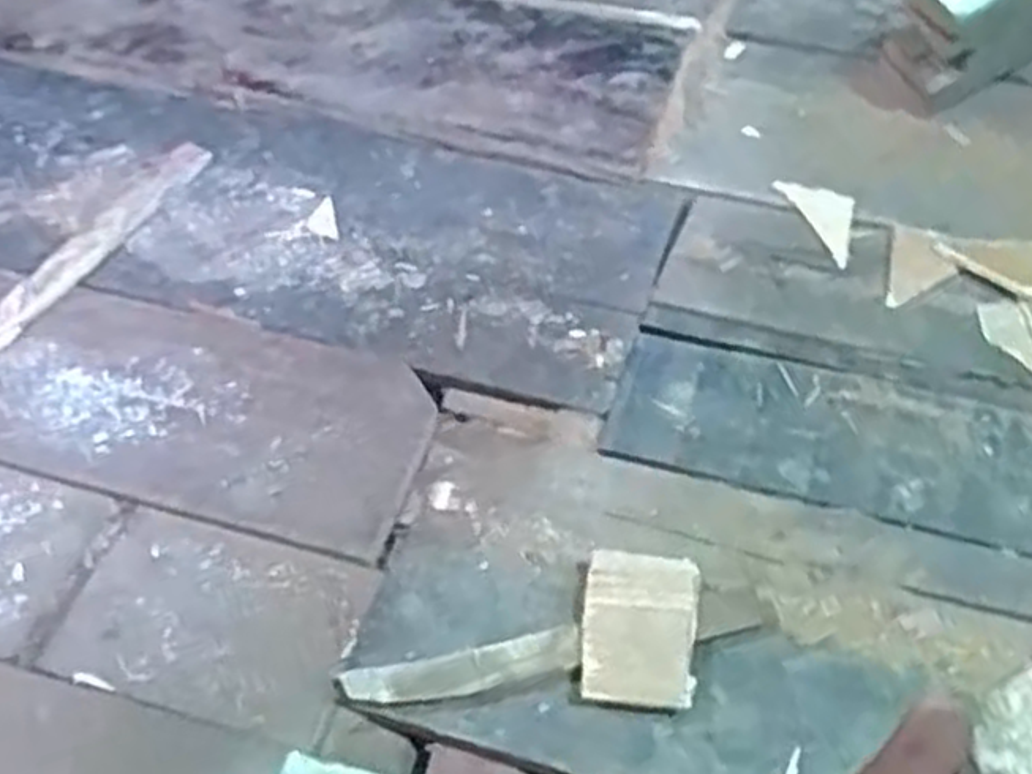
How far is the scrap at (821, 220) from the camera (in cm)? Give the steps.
Edge pixels: (775, 180), (846, 267)
Physical span ~ 8.0 cm
Span in the image = sqrt((846 - 775)**2 + (267 - 180)**2) = 112 px
Focal length ~ 1140 px
Distance from the camera = focal length * physical span / span in the image = 1140 * 8.0 / 112 = 81.4 cm
